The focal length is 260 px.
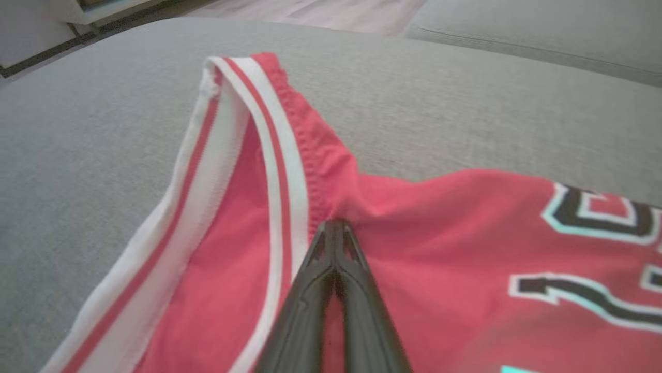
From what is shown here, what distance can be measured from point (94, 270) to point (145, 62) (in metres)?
0.272

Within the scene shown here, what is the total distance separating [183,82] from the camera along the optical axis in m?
0.239

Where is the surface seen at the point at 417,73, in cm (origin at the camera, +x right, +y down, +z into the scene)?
(7.0, -10.9, 20.7)

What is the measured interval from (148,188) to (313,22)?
5.517 feet

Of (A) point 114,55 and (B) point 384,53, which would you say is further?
(A) point 114,55

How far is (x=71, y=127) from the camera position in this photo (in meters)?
0.214

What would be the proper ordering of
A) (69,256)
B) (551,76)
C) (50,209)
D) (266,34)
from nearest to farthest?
(69,256)
(50,209)
(551,76)
(266,34)

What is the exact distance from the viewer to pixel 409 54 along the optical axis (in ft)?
0.779

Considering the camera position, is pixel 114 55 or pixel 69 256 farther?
pixel 114 55

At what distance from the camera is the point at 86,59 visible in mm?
333

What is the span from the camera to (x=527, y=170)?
133mm

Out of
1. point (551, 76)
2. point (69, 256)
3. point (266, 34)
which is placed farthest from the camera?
point (266, 34)

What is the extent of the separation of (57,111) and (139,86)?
87 millimetres

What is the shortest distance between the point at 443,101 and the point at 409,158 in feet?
0.221

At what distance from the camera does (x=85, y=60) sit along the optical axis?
0.331 meters

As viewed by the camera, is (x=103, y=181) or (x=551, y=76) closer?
(x=103, y=181)

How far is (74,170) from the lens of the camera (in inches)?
6.99

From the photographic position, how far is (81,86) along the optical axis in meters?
0.271

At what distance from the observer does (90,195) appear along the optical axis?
0.524 feet

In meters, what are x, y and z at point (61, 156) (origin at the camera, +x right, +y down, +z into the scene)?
(-0.211, -0.039, 0.190)

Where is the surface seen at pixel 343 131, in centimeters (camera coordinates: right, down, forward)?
(0.8, -4.9, 16.5)

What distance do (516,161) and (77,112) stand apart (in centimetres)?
36.1

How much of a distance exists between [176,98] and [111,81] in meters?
0.120
